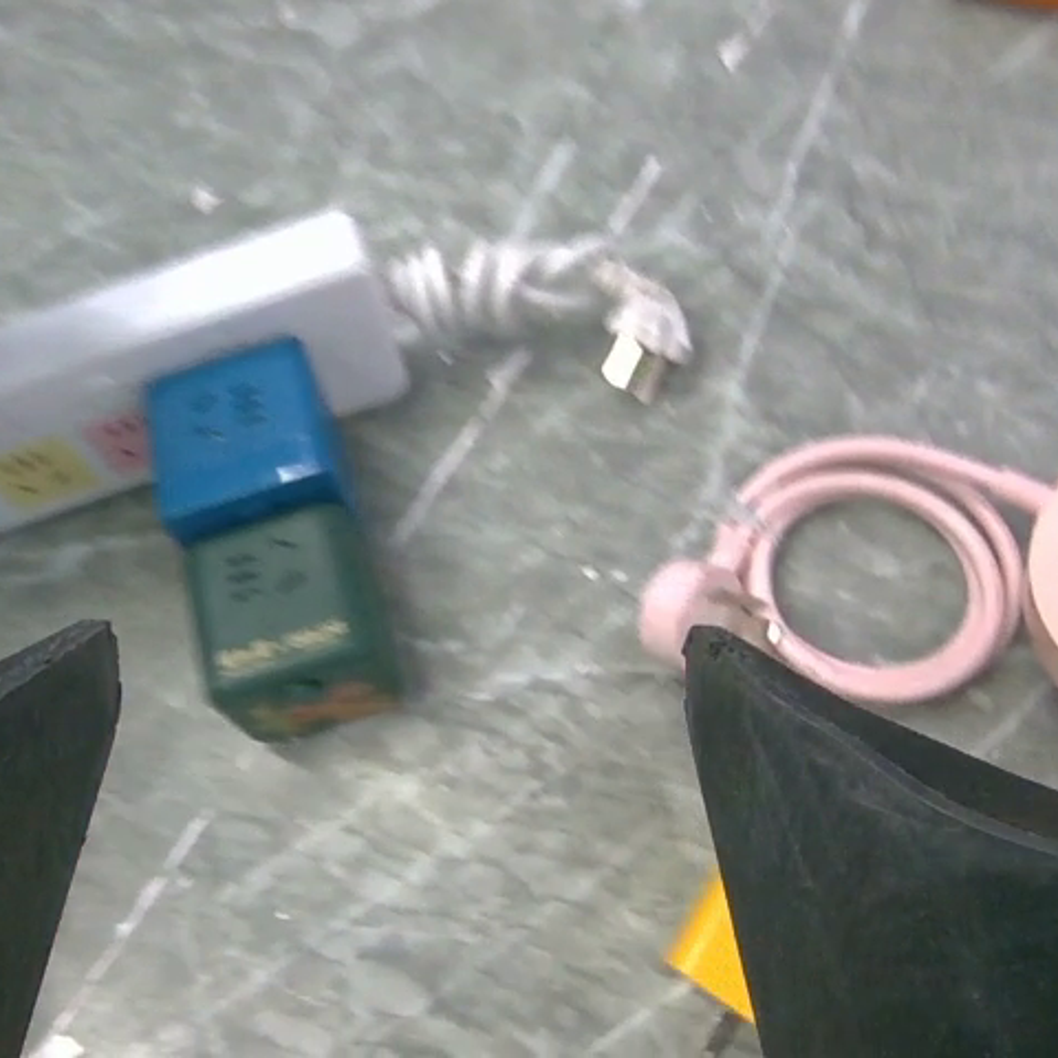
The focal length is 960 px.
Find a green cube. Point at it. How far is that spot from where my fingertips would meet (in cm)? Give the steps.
Where the fingertips would meet: at (396, 645), depth: about 14.9 cm
Green cube: at (287, 596), depth: about 29.0 cm
Forward = object depth - fingertip depth = 29.0 - 14.9 = 14.1 cm
Right of the fingertips: about -3.9 cm
Down from the fingertips: about 0.3 cm
Total distance = sqrt(forward^2 + right^2 + down^2) = sqrt(14.1^2 + (-3.9)^2 + 0.3^2) = 14.6 cm
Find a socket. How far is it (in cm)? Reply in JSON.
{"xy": [31, 411], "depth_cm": 32.6}
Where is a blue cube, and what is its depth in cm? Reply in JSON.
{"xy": [243, 433], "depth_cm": 30.7}
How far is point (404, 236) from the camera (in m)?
0.42
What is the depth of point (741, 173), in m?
0.41
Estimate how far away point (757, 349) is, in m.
0.37
